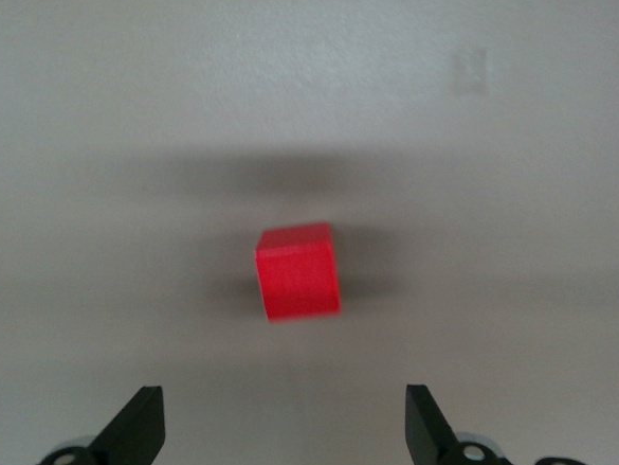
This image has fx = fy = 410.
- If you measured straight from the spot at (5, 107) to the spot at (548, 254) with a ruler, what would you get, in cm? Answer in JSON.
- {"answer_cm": 39.8}
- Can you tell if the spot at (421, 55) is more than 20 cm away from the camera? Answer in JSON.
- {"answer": true}
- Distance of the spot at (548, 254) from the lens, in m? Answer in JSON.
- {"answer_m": 0.304}
